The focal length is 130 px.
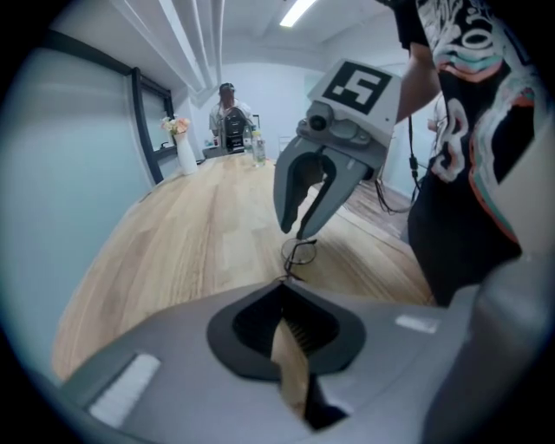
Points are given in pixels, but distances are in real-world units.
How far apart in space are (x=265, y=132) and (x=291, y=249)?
11.248ft

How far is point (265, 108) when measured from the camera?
2513 millimetres

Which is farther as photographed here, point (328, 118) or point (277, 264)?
point (277, 264)

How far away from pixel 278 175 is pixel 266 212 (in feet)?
0.522

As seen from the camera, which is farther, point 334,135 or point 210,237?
point 210,237

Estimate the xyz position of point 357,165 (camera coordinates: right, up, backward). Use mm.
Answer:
(76, 52, -112)

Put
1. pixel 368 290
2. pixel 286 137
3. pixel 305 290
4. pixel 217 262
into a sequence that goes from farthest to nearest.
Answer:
pixel 286 137
pixel 217 262
pixel 368 290
pixel 305 290

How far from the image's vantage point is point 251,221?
26.8 centimetres

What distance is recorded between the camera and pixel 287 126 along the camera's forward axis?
2.903 meters

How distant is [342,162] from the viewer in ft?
0.386

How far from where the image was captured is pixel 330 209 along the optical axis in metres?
0.120

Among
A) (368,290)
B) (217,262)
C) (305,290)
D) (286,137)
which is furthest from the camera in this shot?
(286,137)

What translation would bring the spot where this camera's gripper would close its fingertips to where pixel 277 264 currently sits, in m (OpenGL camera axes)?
(-0.012, -0.013, -0.072)

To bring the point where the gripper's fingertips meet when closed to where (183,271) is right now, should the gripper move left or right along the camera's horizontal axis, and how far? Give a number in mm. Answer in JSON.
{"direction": "left", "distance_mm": 158}

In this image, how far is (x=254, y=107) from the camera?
7.962 feet

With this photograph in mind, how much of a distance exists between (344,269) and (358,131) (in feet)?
0.548

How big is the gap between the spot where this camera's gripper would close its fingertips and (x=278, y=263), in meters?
0.076

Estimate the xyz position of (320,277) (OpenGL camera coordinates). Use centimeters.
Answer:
(5.3, -7.8, -15.9)

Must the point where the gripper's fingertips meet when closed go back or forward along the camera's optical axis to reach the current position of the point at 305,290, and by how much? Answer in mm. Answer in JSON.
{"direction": "back", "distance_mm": 24}

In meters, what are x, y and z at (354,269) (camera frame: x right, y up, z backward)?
(0.102, -0.070, -0.160)

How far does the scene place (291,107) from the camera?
264.6cm

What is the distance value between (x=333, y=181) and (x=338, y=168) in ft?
0.047

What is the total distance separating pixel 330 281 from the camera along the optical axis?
0.501ft

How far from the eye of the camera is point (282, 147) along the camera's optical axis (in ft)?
10.597

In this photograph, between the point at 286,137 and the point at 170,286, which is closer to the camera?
the point at 170,286

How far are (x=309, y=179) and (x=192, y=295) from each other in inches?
8.73

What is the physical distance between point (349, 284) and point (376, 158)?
0.486ft
